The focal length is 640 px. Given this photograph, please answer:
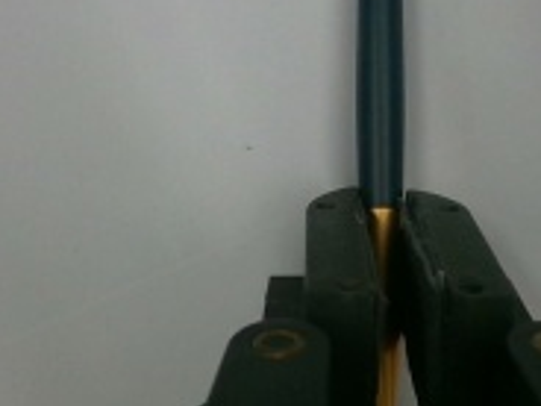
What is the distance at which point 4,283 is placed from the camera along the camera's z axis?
0.121 meters

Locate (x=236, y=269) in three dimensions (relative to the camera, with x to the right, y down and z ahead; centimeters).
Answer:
(-0.6, 1.2, 11.5)

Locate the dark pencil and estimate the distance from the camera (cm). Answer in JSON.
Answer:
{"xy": [380, 16], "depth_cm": 9.8}

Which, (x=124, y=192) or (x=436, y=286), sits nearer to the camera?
(x=436, y=286)

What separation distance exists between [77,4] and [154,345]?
0.064 m

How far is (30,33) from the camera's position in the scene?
4.78 inches

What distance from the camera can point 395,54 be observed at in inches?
4.06

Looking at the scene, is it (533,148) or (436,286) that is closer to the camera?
(436,286)

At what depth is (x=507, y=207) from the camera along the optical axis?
0.356 ft

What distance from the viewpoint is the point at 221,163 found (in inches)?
4.56

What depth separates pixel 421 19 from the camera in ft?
0.364

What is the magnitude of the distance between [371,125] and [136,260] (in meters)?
0.050

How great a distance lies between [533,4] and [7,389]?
117 mm

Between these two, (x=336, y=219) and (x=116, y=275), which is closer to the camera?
(x=336, y=219)

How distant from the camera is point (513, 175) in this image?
108 millimetres

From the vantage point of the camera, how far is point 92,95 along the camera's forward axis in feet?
0.392

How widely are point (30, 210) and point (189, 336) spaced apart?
0.122 ft

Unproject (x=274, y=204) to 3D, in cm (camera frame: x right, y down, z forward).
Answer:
(0.1, 0.0, 11.4)
